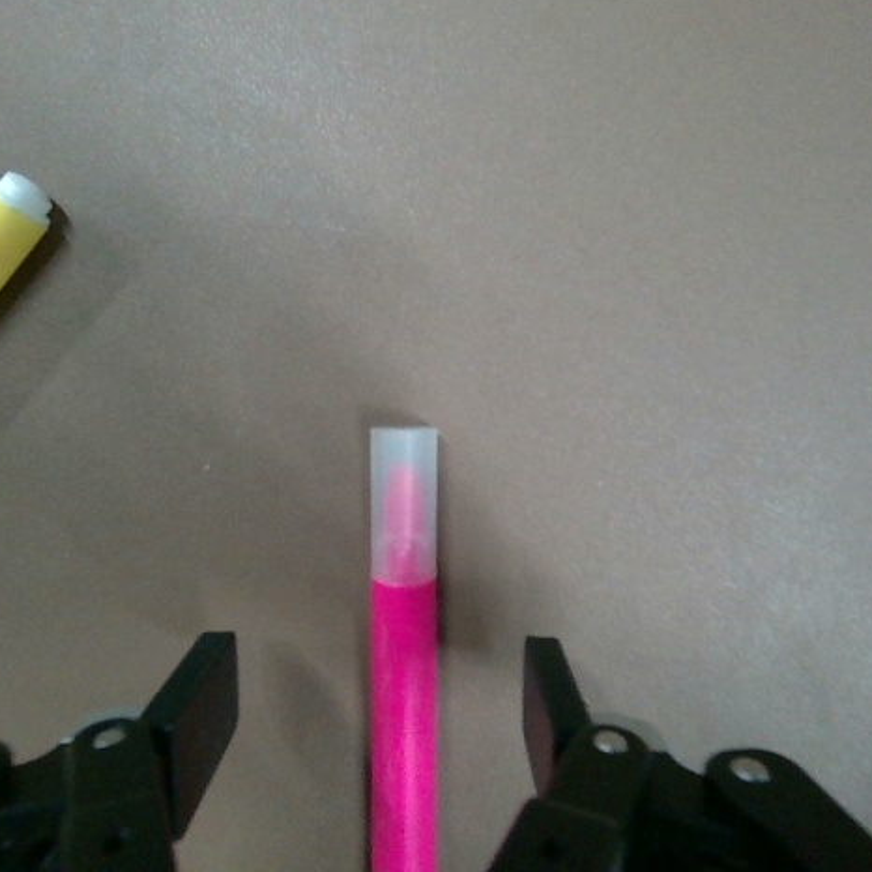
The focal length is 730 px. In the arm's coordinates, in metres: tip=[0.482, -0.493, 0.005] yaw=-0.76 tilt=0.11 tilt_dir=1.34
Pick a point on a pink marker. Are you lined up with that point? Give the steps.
Pink marker: at (403, 695)
Where the gripper would land: (379, 705)
Error right in the image: about 0.006 m
Error up in the image: about 0.003 m
Image right, in the arm's axes = (cos(yaw), sin(yaw)) = (cos(-0.76), sin(-0.76)) = (0.725, -0.689)
Image up, in the arm's axes = (-sin(yaw), cos(yaw)) = (0.689, 0.725)
Move = error right * image right + error up * image up = 0.006 * (0.725, -0.689) + 0.003 * (0.689, 0.725) = (0.006, -0.002) m
Goal = tip + move = (0.482, -0.493) + (0.006, -0.002) = (0.488, -0.495) m
Distance to move = sqrt(0.006^2 + (-0.002)^2) = 0.006 m
Lined up (within 0.02 m)? 0.006 < 0.02, so yes
